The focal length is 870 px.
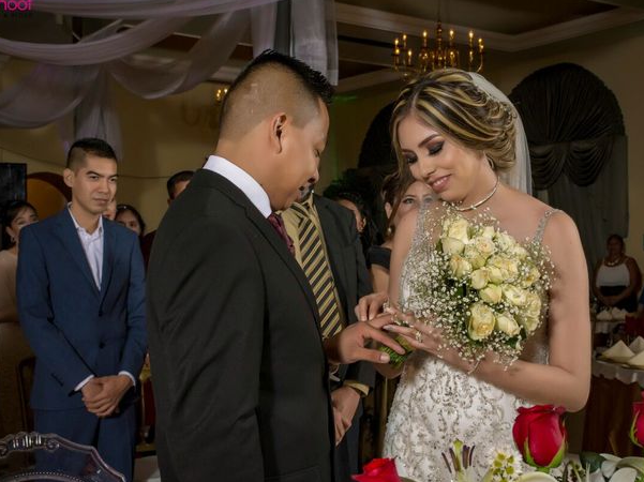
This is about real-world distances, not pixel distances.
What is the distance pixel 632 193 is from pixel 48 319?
1005cm

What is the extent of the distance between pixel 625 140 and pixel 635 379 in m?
7.63

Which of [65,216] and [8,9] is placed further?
[8,9]

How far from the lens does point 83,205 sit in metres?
3.80

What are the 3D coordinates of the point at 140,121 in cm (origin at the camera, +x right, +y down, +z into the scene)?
(-297, -196, 1429)

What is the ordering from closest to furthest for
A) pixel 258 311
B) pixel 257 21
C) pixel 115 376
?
pixel 258 311 → pixel 115 376 → pixel 257 21

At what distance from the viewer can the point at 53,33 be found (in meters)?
7.99

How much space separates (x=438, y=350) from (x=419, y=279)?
0.74 ft

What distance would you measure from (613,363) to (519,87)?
8893 millimetres

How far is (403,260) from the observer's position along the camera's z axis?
2732 mm

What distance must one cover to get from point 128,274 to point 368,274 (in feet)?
3.55

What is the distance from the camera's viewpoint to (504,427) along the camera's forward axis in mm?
2487

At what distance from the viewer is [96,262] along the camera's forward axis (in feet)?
12.5

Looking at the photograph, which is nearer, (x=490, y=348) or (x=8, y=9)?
(x=490, y=348)

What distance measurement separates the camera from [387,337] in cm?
219

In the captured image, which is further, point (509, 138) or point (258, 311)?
point (509, 138)

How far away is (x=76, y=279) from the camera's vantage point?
3696 mm

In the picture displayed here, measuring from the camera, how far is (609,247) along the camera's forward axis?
11.4 meters

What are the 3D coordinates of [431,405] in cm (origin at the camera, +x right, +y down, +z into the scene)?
(32, 49, 258)

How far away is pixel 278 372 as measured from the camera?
176cm

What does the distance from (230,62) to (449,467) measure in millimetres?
12777

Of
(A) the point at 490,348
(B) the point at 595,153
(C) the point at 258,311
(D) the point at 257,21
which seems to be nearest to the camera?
(C) the point at 258,311

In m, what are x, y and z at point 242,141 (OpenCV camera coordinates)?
(-0.17, -0.21, 1.86)
